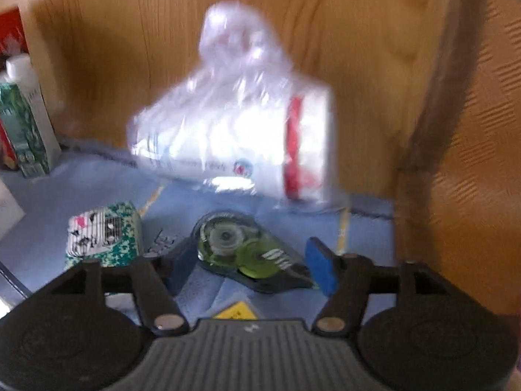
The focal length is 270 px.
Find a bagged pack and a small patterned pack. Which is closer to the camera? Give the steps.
Bagged pack: at (234, 140), depth ~ 17.7 cm
Small patterned pack: at (106, 236), depth ~ 15.2 cm
Compare the depths: 15.2 < 17.7
Answer: small patterned pack
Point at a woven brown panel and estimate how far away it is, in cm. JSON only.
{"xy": [478, 125], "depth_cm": 16.7}
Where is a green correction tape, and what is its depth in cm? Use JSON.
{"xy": [227, 240], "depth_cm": 16.5}
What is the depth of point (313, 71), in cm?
22.5
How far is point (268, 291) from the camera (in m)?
0.15
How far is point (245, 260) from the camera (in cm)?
15.5
